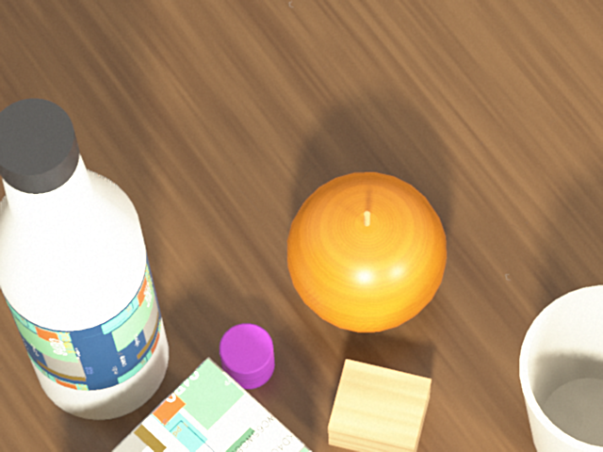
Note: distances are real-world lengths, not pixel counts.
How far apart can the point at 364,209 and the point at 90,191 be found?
0.163 metres

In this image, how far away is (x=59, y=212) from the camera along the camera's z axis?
2.615ft

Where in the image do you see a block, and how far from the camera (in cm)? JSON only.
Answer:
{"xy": [378, 410], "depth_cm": 94.3}

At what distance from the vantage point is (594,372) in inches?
37.96

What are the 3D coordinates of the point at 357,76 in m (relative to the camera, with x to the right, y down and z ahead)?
(0.027, -0.071, 1.034)

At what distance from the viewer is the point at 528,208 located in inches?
39.60

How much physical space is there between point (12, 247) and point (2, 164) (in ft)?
0.225

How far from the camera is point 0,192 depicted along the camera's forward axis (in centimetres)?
101.5

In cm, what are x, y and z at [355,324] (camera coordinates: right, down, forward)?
(2.4, 4.3, 94.9)

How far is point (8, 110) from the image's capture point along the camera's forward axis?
774 millimetres

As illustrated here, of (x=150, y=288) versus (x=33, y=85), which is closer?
(x=150, y=288)

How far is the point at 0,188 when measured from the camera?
1.016 meters

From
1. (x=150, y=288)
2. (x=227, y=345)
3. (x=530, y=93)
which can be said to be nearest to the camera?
(x=150, y=288)

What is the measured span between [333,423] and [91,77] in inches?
8.45

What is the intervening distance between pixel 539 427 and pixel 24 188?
0.815ft

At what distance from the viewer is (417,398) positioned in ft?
3.100

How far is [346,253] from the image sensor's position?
0.932m

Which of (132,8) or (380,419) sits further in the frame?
(132,8)
